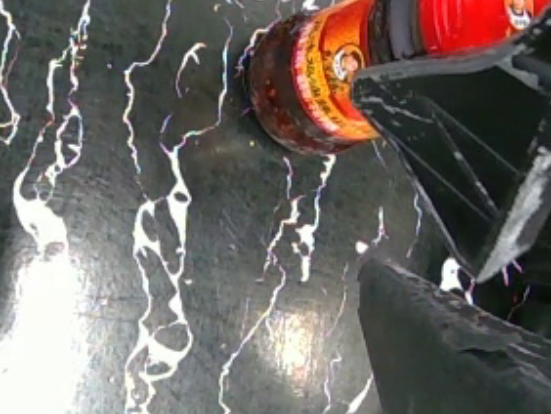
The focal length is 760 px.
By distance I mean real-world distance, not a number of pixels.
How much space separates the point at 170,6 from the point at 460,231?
177 mm

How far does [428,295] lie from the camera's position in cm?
12.7

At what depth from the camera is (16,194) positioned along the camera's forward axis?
0.304m

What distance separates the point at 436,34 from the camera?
0.240 meters

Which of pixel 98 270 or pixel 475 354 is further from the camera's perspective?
pixel 98 270

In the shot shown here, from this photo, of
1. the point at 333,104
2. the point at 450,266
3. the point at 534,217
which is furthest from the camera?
the point at 450,266

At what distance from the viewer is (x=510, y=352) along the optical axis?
104 millimetres

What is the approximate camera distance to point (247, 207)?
1.165 ft

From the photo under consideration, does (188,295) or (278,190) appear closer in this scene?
(188,295)

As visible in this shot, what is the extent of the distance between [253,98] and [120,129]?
0.063 metres

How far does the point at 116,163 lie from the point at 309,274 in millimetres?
108

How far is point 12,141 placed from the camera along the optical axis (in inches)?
11.94

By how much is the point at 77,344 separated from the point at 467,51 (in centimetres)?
19.6

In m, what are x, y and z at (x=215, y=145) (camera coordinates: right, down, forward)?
(-0.028, -0.028, 0.348)

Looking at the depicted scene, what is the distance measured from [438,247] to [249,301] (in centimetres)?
11.0

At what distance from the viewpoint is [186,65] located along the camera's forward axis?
1.123ft

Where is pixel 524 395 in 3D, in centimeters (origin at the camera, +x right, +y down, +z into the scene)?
(2.8, 2.2, 9.4)

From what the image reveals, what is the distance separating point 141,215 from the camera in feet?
1.082

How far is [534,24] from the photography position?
0.176m

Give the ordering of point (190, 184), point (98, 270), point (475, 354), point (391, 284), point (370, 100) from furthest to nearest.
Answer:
point (190, 184) → point (98, 270) → point (370, 100) → point (391, 284) → point (475, 354)

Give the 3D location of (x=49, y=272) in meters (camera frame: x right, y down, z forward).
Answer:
(-0.094, 0.027, 0.310)

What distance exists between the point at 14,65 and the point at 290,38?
115 millimetres
